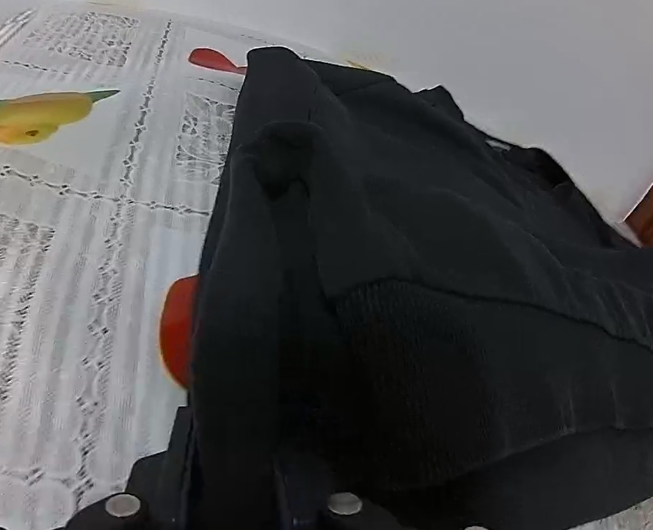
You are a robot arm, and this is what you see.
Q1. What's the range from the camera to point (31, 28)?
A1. The estimated depth of point (31, 28) from the camera is 24.2 centimeters.

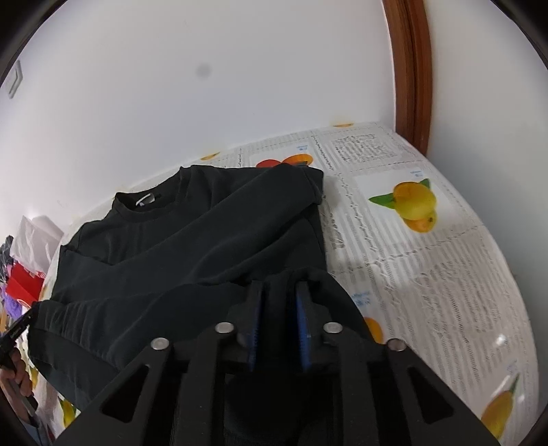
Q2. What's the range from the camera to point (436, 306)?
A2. The estimated depth of point (436, 306) from the camera is 12.5 centimeters.

